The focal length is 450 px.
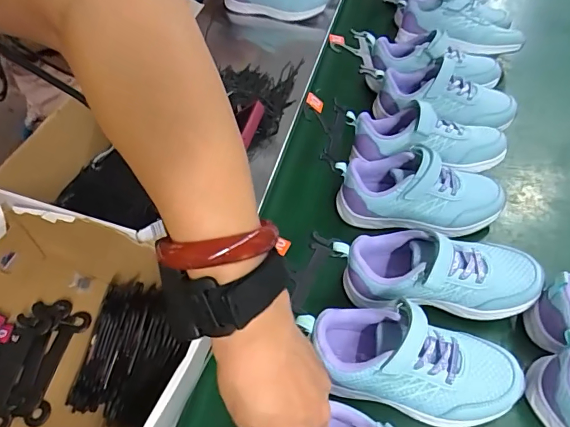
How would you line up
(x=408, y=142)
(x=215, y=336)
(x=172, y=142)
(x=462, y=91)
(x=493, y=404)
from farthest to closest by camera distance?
1. (x=462, y=91)
2. (x=408, y=142)
3. (x=493, y=404)
4. (x=215, y=336)
5. (x=172, y=142)

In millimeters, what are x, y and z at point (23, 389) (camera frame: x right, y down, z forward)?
(-230, 155, 393)

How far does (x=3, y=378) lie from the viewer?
15.72 inches

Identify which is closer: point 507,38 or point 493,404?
point 493,404

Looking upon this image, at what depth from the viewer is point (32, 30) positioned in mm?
209

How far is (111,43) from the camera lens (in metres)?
0.206

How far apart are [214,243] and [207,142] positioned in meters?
0.053

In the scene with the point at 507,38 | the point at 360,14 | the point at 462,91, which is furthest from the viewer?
the point at 360,14

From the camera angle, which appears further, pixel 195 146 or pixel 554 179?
pixel 554 179

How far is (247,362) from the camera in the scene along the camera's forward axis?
0.830ft

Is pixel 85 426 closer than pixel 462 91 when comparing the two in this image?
Yes

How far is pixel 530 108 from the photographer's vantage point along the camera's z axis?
0.642 m

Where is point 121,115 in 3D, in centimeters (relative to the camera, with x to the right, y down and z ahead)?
(-8.3, -5.0, 22.6)

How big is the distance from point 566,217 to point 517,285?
176 millimetres

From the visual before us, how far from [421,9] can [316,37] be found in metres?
0.187

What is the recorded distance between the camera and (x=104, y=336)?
36.3 centimetres

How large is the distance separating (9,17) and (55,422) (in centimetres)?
33.3

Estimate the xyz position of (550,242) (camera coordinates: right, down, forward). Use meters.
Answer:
(0.308, 0.034, 0.519)

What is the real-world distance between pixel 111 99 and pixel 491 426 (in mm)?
400

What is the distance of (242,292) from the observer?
0.237m

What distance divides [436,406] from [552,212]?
302 millimetres

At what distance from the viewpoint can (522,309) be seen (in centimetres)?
42.9

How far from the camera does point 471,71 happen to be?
0.634 metres
